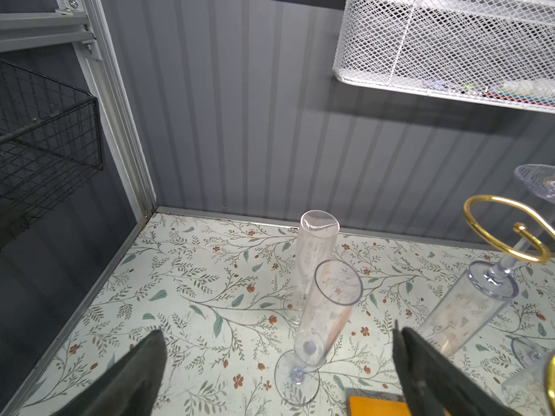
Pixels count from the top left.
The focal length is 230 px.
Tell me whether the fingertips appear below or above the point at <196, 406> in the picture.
In the picture, the fingertips are above the point at <196, 406>.
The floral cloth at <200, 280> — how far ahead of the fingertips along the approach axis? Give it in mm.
I'd say 304 mm.
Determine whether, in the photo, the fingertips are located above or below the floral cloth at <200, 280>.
In the photo, the fingertips are below the floral cloth at <200, 280>.
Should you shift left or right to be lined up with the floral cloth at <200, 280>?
left
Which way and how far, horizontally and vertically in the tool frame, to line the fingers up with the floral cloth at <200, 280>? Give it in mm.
Move the gripper 159 mm to the left and 249 mm down.
